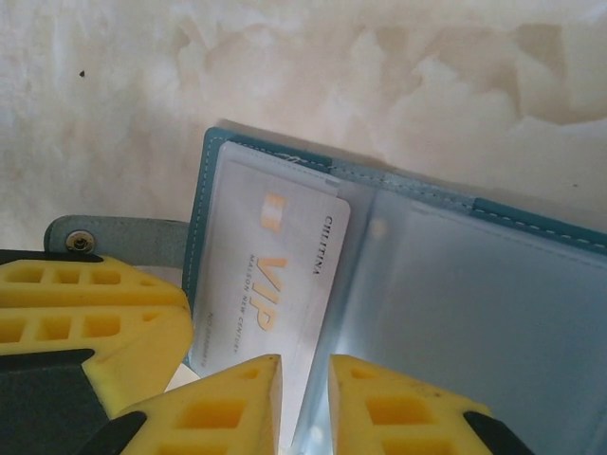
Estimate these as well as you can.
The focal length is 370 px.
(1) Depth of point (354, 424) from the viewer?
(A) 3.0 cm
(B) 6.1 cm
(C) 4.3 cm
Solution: (B) 6.1 cm
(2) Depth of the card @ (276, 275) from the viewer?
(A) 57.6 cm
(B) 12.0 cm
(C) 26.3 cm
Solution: (B) 12.0 cm
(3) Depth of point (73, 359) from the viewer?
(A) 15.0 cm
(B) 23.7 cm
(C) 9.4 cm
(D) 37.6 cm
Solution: (C) 9.4 cm
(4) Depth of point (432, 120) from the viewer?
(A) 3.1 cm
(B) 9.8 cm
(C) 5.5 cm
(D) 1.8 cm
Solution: (B) 9.8 cm
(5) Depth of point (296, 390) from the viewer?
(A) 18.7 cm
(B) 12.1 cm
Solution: (B) 12.1 cm
